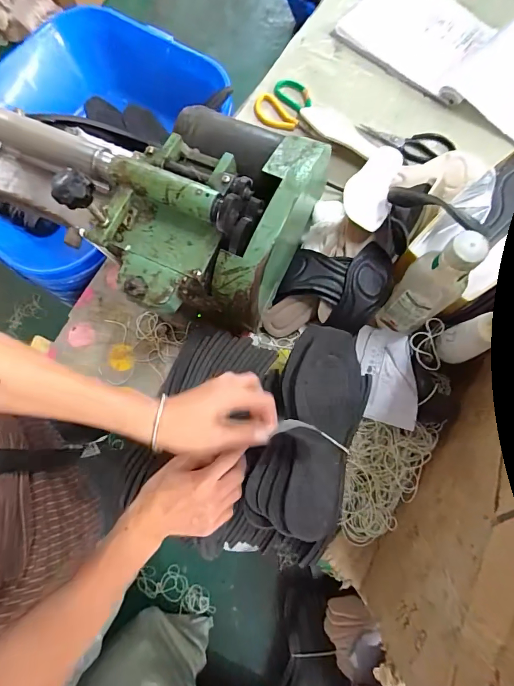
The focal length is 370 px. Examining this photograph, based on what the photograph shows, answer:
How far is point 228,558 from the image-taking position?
3.807 ft

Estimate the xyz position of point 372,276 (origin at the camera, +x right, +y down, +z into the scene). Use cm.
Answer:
(17.3, -10.0, 54.9)

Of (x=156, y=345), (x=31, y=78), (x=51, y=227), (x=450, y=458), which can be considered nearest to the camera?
(x=450, y=458)

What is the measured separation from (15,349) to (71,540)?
31.7cm

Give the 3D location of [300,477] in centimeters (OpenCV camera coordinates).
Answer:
(5.2, 16.4, 44.4)

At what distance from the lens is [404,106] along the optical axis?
723mm

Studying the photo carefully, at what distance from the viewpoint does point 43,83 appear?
937mm

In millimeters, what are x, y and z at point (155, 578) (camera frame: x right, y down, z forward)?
(-317, 737, 1147)

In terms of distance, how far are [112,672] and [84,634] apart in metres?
0.70

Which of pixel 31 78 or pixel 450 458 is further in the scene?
pixel 31 78

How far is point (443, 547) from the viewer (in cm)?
39.7

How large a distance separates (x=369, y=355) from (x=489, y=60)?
0.66 metres

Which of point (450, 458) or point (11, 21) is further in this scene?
point (11, 21)

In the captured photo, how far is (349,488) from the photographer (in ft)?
1.79

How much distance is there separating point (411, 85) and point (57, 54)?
0.84 meters

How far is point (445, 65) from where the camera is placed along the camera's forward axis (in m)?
0.74

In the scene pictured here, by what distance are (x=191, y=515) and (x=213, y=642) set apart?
102.1 cm

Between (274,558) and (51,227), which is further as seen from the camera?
(274,558)

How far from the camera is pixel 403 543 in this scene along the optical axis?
48.7 centimetres

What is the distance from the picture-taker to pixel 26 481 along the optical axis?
441 mm

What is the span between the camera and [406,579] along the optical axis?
1.441ft

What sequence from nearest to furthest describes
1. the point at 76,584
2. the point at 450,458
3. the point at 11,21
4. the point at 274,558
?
the point at 76,584 → the point at 450,458 → the point at 274,558 → the point at 11,21

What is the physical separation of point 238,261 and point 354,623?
89.1 cm
